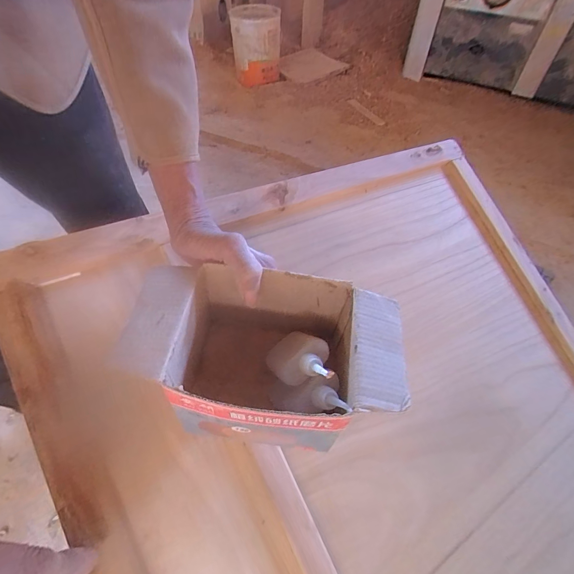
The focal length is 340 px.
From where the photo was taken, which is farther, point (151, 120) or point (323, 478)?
point (323, 478)

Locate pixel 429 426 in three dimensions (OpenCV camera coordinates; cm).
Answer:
(16.9, 16.6, 40.4)

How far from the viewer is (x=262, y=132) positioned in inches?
66.83

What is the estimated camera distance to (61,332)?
1.048ft

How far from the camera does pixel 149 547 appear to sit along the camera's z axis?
29.6cm

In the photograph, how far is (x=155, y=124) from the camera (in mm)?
286

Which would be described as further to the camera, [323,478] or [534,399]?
[534,399]

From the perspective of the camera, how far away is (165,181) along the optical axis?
300 mm

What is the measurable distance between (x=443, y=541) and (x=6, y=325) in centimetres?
50.3

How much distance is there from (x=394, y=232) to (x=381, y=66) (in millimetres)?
2173

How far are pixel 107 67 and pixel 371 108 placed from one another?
1.876 m

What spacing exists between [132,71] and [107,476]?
340 millimetres

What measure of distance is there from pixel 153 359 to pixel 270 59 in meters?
2.169

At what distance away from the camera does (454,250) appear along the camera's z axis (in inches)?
20.78

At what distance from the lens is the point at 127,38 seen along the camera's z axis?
261 mm

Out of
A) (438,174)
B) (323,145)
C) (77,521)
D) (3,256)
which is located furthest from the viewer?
(323,145)

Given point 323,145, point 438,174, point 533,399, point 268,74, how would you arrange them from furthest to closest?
point 268,74 → point 323,145 → point 438,174 → point 533,399

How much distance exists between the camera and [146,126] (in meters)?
0.287

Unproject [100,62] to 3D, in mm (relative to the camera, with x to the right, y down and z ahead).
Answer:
(-147, -177, 268)

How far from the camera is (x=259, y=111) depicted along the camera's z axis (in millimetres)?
1879

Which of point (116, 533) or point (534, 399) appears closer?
point (116, 533)

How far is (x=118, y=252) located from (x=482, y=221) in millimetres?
541

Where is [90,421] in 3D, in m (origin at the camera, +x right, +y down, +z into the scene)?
(-0.176, 0.121, 0.305)
